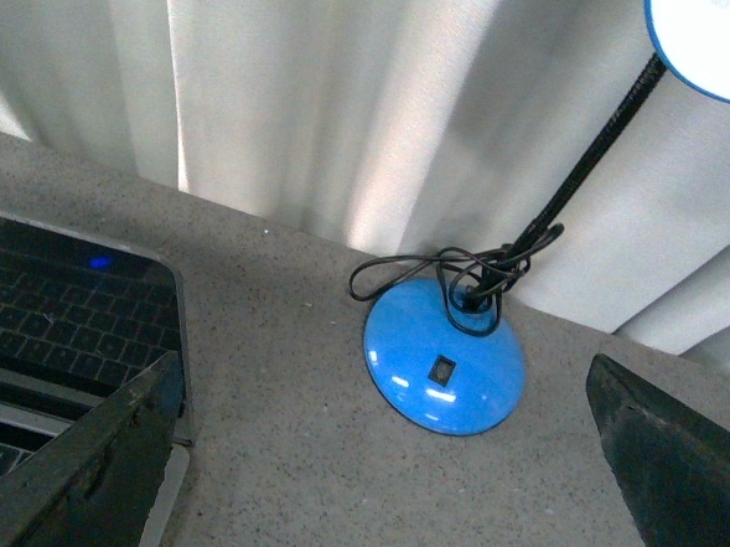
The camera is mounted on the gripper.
* **fingertips → the blue dome at [443, 371]:** 29.1 cm
